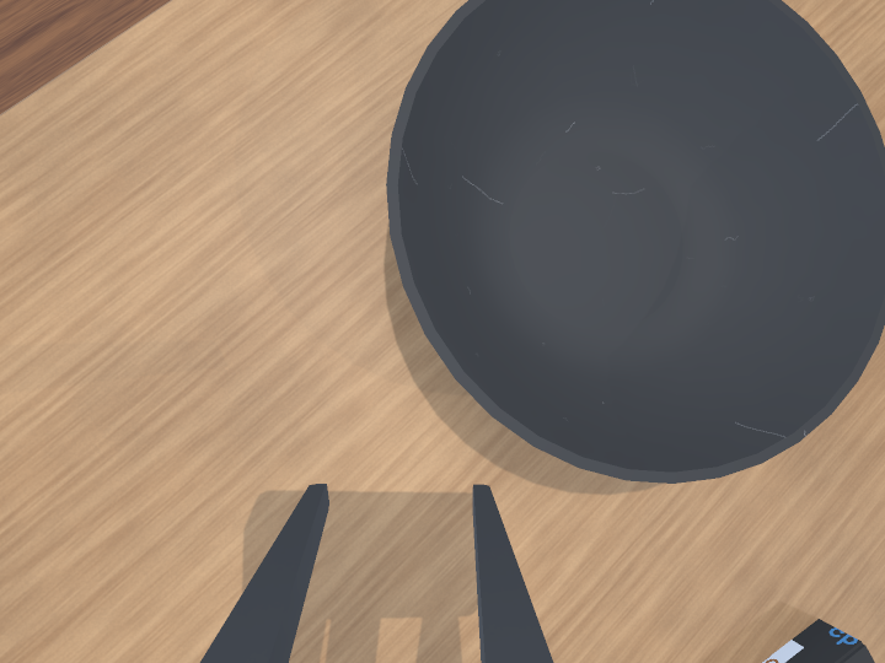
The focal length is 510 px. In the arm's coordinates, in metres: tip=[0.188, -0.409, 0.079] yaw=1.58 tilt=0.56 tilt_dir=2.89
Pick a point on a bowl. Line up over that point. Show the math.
Bowl: at (642, 227)
Spot straight below the gripper: (386, 452)
Error right in the picture ≈ 0.091 m
Error up in the picture ≈ 0.079 m
Picture right, in the arm's axes = (cos(yaw), sin(yaw)) = (cos(1.58), sin(1.58)) = (-0.009, 1.000)
Picture up, in the arm's axes = (-sin(yaw), cos(yaw)) = (-1.000, -0.009)
Move = error right × picture right + error up × picture up = 0.091 × (-0.009, 1.000) + 0.079 × (-1.000, -0.009) = (-0.080, 0.090) m
Target = tip + move = (0.188, -0.409) + (-0.080, 0.090) = (0.108, -0.319) m
Length of the move = √((-0.080)² + 0.090²) = 0.120 m
Lined up before moving (within 0.02 m)? 0.120 ≥ 0.02, so no
